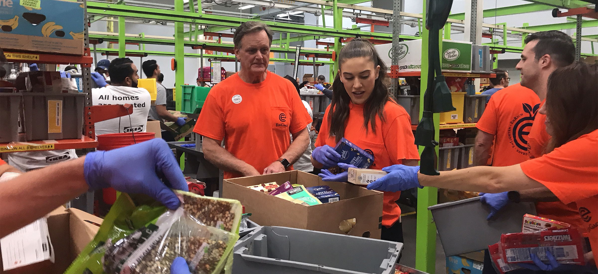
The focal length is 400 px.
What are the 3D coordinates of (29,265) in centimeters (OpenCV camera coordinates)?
(-76, 36, 113)

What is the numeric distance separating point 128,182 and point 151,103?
17.2 feet

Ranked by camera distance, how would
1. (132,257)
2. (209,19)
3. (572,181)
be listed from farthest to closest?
(209,19)
(572,181)
(132,257)

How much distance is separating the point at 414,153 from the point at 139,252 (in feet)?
4.50

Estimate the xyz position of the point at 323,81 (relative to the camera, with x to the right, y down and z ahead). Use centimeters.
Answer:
(80, -184, 1321)

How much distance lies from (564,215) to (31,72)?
3.24 metres

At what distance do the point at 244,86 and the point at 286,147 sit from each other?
47 cm

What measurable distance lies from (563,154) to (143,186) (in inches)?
52.5

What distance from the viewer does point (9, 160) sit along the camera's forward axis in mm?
3012

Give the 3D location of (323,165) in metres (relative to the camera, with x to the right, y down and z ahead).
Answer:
(0.13, 0.15, 2.12)

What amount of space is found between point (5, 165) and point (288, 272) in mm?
998

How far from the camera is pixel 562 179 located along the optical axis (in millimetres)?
1352

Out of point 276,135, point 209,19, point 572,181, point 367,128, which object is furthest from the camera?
point 209,19

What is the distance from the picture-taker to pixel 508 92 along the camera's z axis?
2.85 m

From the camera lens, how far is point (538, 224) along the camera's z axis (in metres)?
1.57

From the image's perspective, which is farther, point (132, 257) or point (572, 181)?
point (572, 181)

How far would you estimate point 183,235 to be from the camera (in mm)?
978

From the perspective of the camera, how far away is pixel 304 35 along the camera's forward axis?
38.0 ft

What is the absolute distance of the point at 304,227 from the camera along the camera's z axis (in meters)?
1.41

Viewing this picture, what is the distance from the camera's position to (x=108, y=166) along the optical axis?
3.21 feet

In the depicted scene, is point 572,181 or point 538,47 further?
point 538,47

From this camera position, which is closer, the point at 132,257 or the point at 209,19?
the point at 132,257

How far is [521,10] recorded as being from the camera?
7625mm
